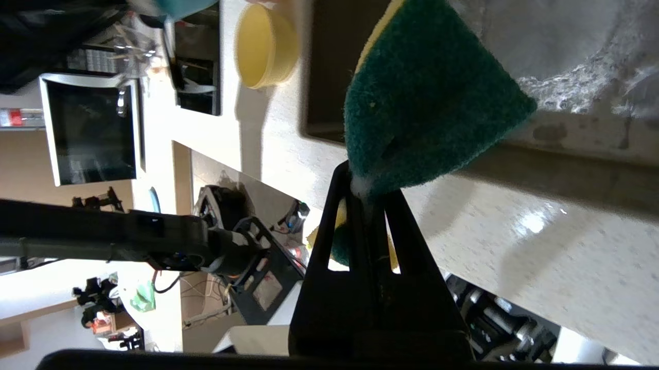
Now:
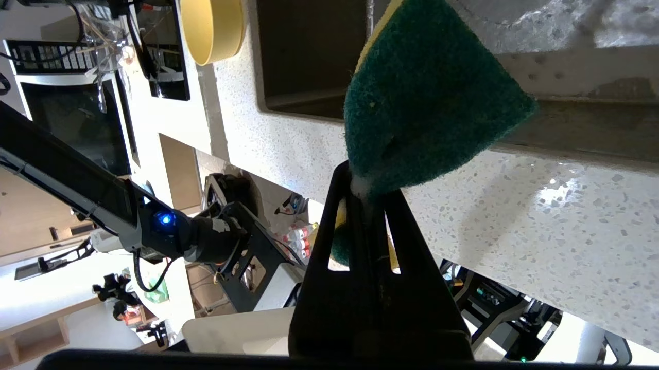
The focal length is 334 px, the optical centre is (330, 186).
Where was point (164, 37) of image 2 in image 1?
[200, 54]
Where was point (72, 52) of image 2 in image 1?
[98, 56]
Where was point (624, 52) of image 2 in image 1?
[637, 121]
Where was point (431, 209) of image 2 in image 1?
[473, 242]
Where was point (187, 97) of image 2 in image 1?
[216, 112]
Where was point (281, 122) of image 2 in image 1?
[324, 148]
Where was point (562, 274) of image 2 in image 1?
[594, 309]
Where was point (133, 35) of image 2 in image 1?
[165, 47]
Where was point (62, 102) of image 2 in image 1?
[81, 102]
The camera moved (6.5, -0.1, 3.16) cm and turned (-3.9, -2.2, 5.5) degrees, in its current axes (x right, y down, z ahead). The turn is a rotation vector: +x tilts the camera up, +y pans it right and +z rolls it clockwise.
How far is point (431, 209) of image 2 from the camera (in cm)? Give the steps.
Same point in image 1: (473, 242)
Lens distortion: small
Corrected for the turn = (473, 242) rotated by (3.9, 2.2, -5.5) degrees = (491, 205)
Disparity in x = 491 - 431 = 60 px
Pixels from centre = 491 - 330 = 161 px
Depth = (focal length · move right - pixels from centre · move ahead) / disparity = (334 · 6.5 - 161 · 3.16) / 60 = (2171 - 508.76) / 60 = 1662.24 / 60 = 27.7 cm
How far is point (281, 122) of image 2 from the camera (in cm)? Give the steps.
Same point in image 1: (324, 148)
Lens distortion: small
Corrected for the turn = (324, 148) rotated by (3.9, 2.2, -5.5) degrees = (332, 125)
Disparity in x = 332 - 281 = 51 px
Pixels from centre = 332 - 330 = 2 px
Depth = (focal length · move right - pixels from centre · move ahead) / disparity = (334 · 6.5 - 2 · 3.16) / 51 = (2171 - 6.32) / 51 = 2164.68 / 51 = 42.4 cm
